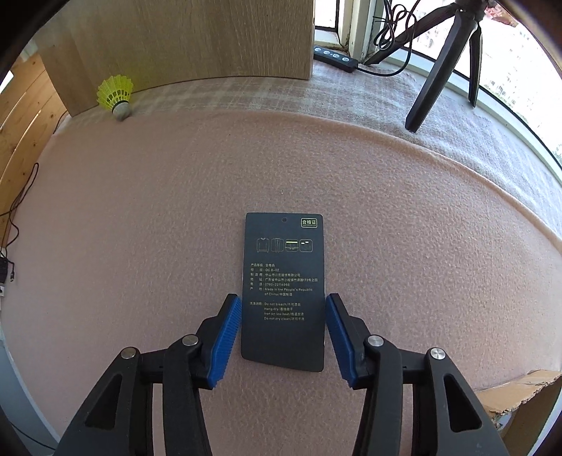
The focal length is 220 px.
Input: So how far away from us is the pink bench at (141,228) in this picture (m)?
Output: Approximately 0.146 m.
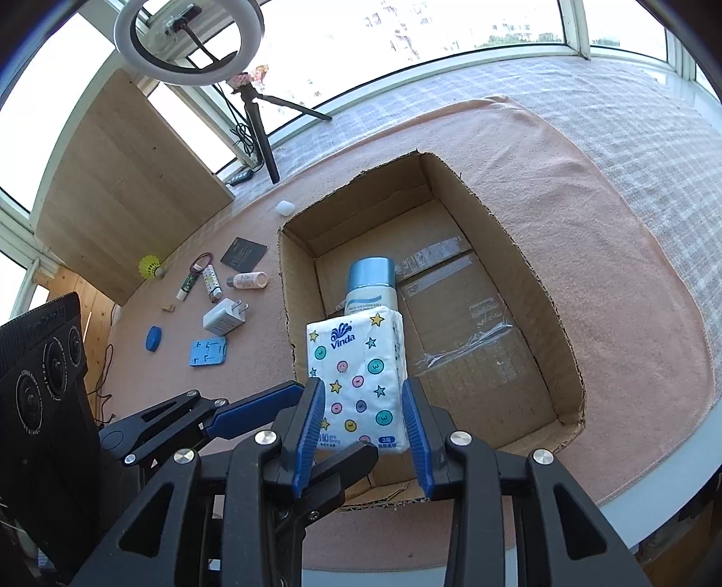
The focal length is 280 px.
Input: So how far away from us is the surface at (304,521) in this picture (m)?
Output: Approximately 0.074 m.
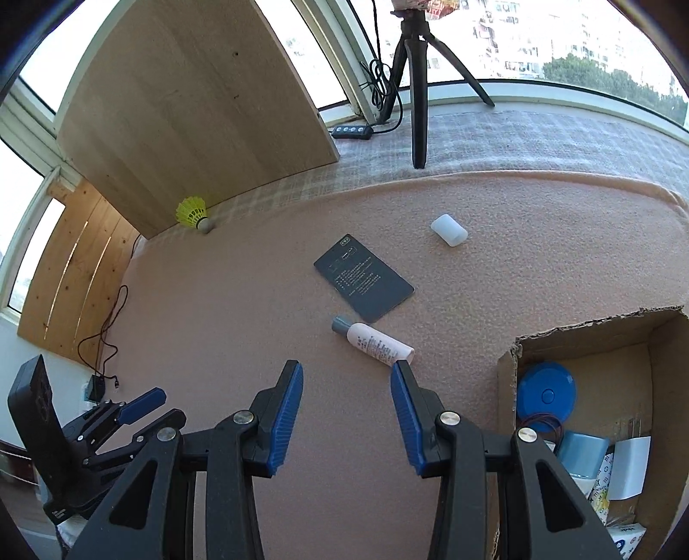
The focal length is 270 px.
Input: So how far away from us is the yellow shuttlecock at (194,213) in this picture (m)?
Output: Approximately 0.384 m.
